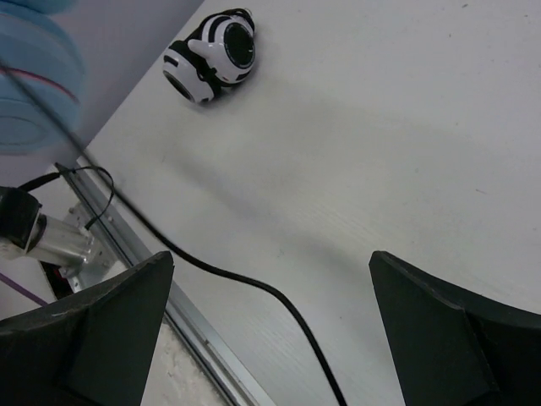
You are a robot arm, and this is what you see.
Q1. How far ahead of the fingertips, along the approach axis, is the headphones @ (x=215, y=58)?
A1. 39.7cm

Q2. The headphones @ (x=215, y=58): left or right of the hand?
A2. Left

